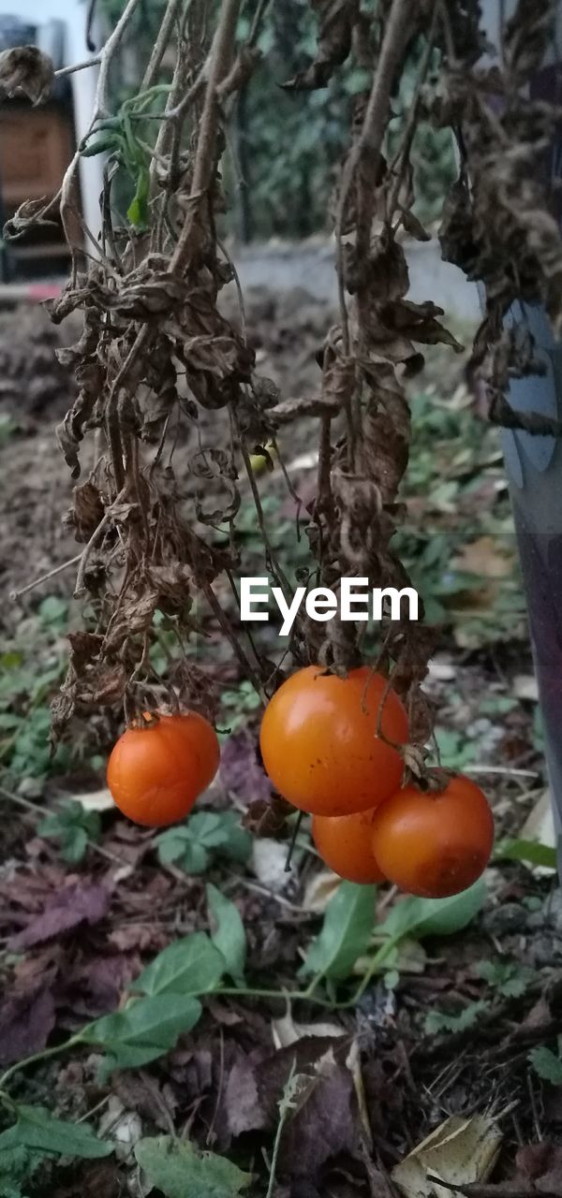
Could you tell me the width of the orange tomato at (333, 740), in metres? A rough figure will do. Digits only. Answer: 0.05
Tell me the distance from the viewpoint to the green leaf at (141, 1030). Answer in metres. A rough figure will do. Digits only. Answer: 0.70
